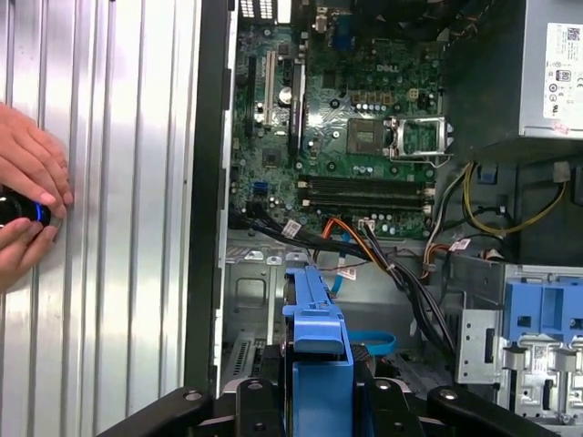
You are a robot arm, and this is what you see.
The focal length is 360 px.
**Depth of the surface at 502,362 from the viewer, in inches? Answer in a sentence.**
The estimated depth of the surface at 502,362 from the camera is 11.4 in.

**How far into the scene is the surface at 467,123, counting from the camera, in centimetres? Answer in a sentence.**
Along the camera's viewing axis, the surface at 467,123 is 37.5 cm out.

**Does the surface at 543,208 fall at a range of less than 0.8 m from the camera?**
yes

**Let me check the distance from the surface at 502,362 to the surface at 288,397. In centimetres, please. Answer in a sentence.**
A straight line from the surface at 502,362 to the surface at 288,397 would be 24.5 cm long.

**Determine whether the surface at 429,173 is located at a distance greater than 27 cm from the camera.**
yes

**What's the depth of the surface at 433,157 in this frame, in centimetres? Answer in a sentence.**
The distance from the camera to the surface at 433,157 is 42.6 cm.

